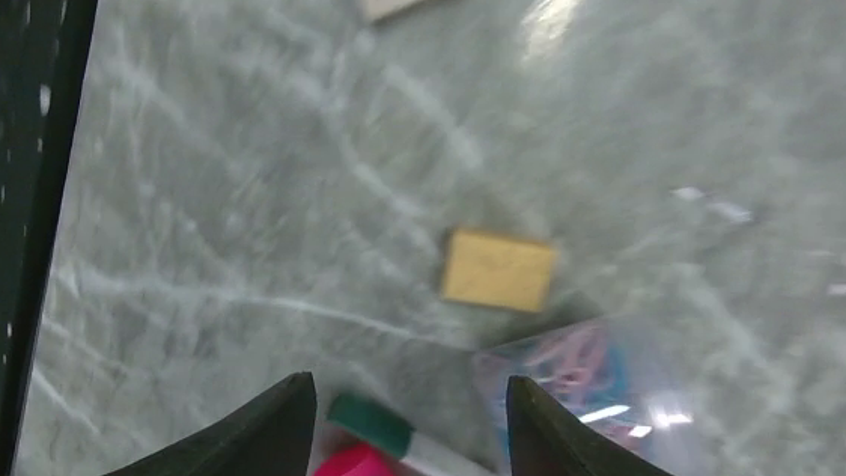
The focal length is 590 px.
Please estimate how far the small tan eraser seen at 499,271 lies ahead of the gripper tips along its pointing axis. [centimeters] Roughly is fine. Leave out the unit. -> 5
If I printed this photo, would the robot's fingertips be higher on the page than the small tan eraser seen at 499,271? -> no
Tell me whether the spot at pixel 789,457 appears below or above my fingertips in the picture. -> below
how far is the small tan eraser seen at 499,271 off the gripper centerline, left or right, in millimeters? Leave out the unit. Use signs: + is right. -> 27
